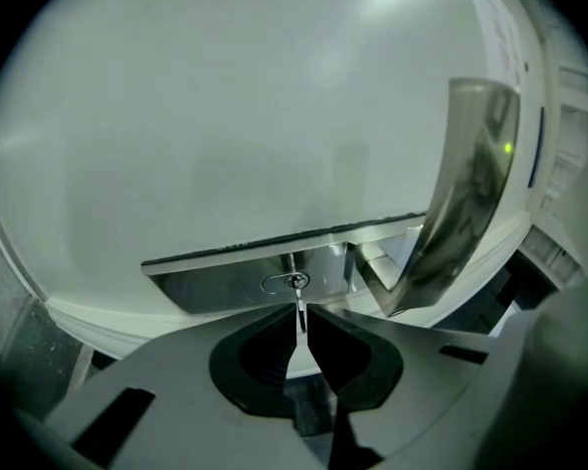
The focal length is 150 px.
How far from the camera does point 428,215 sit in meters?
0.053

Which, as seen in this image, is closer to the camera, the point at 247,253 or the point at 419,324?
the point at 247,253

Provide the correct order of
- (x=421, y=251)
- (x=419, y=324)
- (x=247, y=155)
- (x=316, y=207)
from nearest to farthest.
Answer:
(x=421, y=251), (x=247, y=155), (x=316, y=207), (x=419, y=324)

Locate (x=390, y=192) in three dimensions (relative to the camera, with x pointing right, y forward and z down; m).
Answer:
(0.076, 0.104, -0.034)

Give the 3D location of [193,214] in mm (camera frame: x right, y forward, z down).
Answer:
(-69, 92, -14)

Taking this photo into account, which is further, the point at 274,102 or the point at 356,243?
the point at 356,243

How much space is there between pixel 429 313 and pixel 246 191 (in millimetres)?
292

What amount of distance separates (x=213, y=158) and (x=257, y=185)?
0.103 ft

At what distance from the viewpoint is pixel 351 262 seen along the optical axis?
0.120 metres

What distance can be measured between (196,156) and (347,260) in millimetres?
132

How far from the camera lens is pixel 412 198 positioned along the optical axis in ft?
0.359

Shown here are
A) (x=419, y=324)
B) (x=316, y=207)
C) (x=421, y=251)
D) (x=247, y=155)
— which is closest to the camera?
(x=421, y=251)

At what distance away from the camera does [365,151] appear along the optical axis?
0.284 feet

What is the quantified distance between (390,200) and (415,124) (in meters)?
0.064

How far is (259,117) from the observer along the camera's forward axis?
0.070m

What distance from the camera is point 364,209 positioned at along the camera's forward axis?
0.108m

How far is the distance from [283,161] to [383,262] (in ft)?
0.345

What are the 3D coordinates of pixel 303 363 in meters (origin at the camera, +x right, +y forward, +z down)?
(0.012, 0.161, 0.168)

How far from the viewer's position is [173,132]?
2.56 inches

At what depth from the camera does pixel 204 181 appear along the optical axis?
0.274ft

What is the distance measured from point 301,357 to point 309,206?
18.2 centimetres

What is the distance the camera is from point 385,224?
113 millimetres
